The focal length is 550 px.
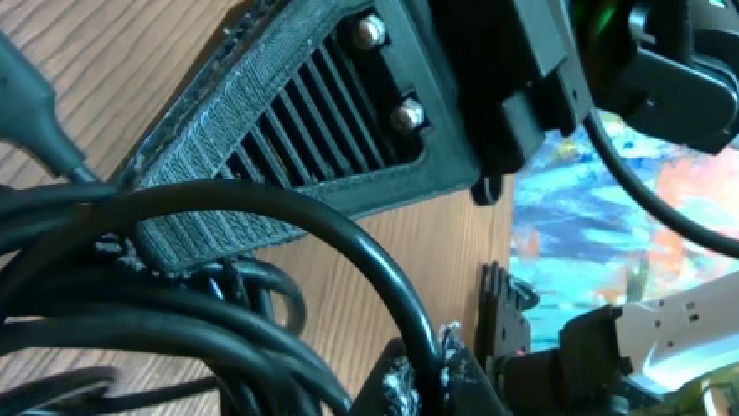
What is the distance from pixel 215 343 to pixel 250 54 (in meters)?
0.056

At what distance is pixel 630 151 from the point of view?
0.937 metres

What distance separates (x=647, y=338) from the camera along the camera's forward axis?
1.327 ft

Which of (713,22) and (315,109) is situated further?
(713,22)

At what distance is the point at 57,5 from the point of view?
0.350 meters

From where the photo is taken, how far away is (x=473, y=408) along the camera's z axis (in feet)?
0.224

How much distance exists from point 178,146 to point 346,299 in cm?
35.3

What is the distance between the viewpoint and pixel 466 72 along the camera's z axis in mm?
128

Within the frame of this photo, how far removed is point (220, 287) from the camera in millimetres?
112

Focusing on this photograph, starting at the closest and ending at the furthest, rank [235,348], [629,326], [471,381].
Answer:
[471,381] < [235,348] < [629,326]

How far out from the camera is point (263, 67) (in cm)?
11.2

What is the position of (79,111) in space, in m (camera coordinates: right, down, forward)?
(-0.169, -0.057, 0.338)

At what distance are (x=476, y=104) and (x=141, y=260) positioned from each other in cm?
8.0

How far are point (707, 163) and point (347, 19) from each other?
3.244 feet

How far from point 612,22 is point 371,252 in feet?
0.476

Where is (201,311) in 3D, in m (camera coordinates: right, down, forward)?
(-0.031, 0.019, 0.107)

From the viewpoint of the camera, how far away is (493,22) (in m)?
0.121

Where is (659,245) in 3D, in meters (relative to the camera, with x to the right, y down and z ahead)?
(0.608, 0.081, 1.082)

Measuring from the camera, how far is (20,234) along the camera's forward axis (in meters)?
0.104

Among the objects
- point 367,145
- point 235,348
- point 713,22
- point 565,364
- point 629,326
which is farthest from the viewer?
point 565,364

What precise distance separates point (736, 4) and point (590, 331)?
1.056ft

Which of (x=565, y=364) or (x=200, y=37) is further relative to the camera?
(x=565, y=364)
